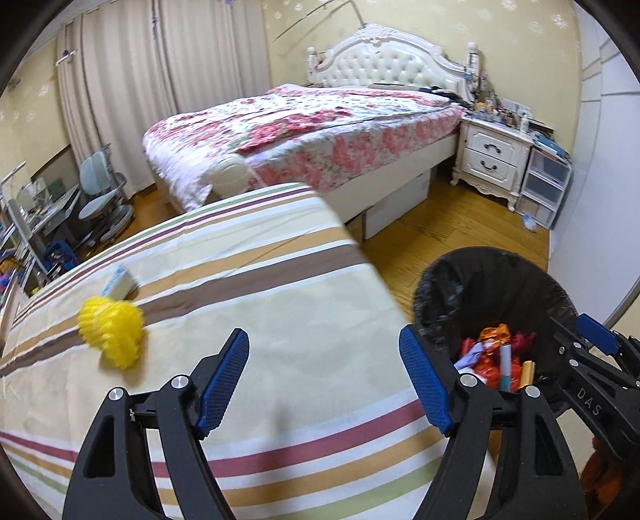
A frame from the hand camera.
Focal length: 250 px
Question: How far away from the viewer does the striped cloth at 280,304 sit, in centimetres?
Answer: 18.6

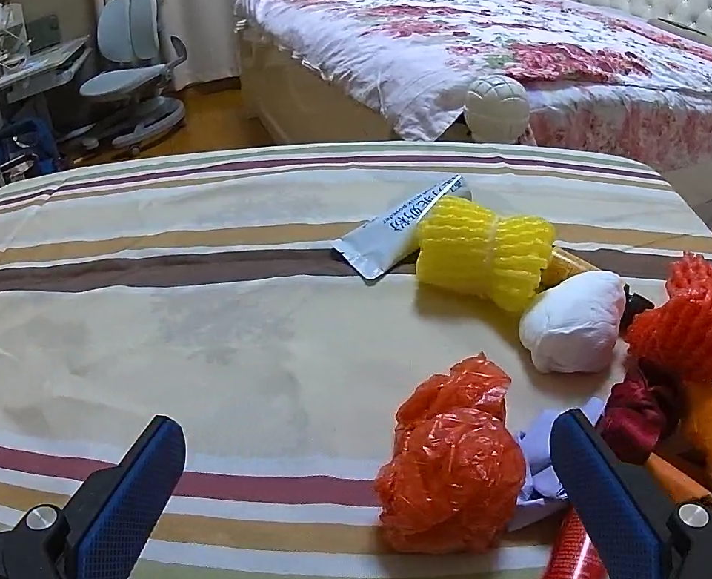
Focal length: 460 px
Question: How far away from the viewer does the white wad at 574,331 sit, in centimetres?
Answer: 18.4

